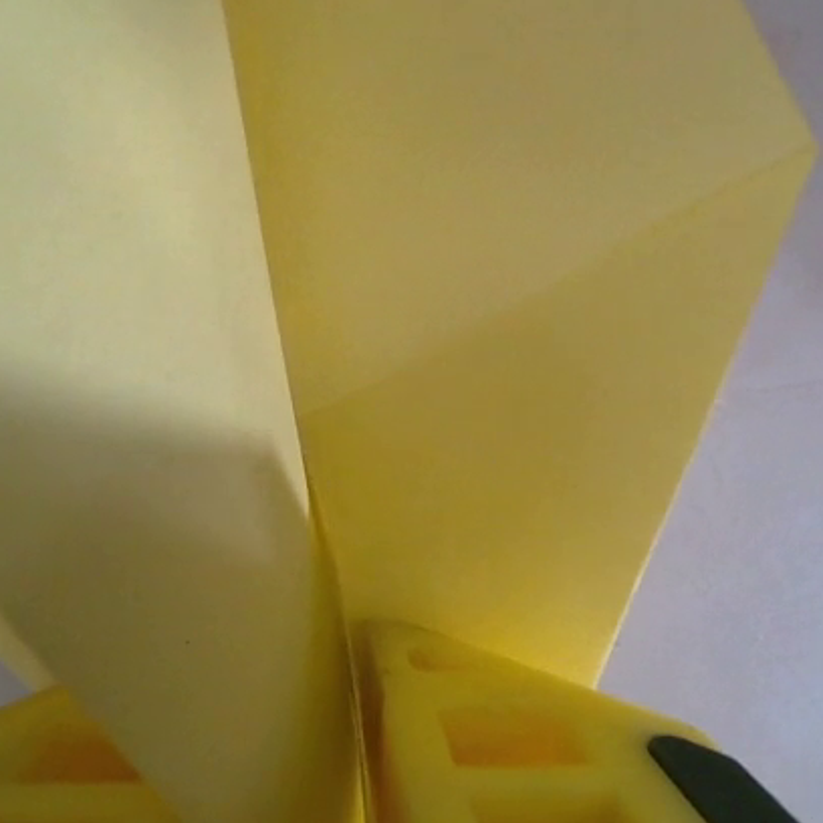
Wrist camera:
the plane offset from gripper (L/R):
right 2.1cm
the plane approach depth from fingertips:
1.8cm
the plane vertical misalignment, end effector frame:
up 4.5cm
